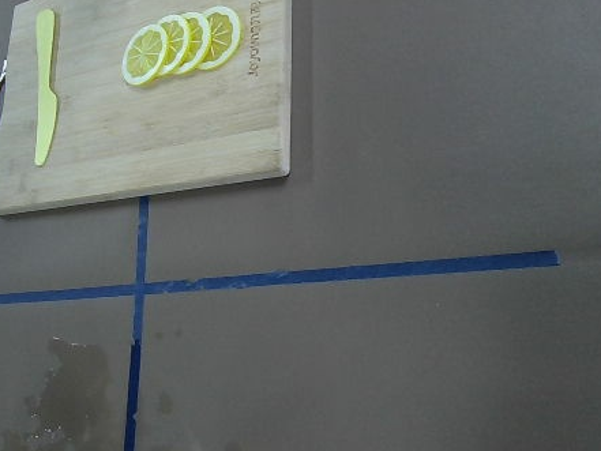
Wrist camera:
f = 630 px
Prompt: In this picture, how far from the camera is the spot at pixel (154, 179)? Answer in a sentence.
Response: Looking through the camera, the spot at pixel (154, 179) is about 20.9 inches away.

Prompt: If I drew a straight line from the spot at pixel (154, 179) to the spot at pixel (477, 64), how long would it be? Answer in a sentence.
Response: The spot at pixel (154, 179) and the spot at pixel (477, 64) sit about 10.7 inches from each other.

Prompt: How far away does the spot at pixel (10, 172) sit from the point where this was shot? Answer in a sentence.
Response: The spot at pixel (10, 172) appears at a camera distance of 23.9 inches.

